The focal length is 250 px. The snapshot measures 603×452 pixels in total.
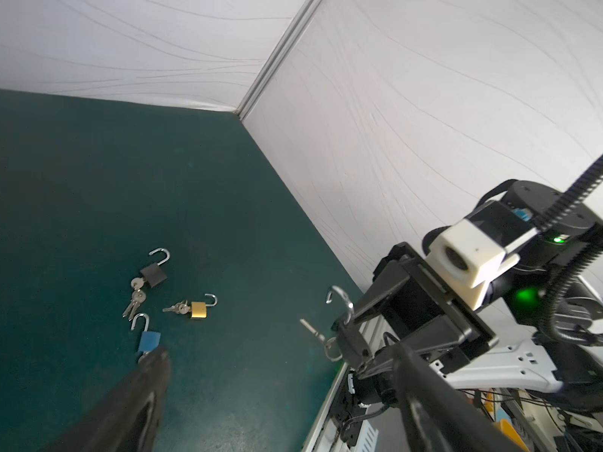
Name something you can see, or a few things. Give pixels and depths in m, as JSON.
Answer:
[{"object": "gold padlock", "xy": [199, 310], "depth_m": 0.405}]

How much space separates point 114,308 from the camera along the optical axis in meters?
0.331

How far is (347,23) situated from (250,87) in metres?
0.331

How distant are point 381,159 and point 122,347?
2.238 ft

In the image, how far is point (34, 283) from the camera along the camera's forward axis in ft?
0.935

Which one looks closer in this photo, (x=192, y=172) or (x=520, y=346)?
(x=520, y=346)

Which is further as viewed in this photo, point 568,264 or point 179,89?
point 179,89

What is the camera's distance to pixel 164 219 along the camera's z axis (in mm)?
451

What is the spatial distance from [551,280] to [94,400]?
47.8cm

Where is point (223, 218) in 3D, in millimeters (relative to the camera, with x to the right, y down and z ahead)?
(-175, -16, 552)

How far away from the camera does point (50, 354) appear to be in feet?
0.879

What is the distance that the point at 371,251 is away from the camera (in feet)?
2.633

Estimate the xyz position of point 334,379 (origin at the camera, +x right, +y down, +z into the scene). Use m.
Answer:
(0.066, 0.294, 0.540)

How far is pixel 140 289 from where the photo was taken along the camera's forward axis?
363 mm

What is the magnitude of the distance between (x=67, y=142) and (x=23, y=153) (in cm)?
6.3

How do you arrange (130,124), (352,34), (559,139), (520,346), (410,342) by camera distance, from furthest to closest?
(352,34), (559,139), (130,124), (520,346), (410,342)

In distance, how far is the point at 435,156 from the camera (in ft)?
2.156

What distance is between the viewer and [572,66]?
1.698ft
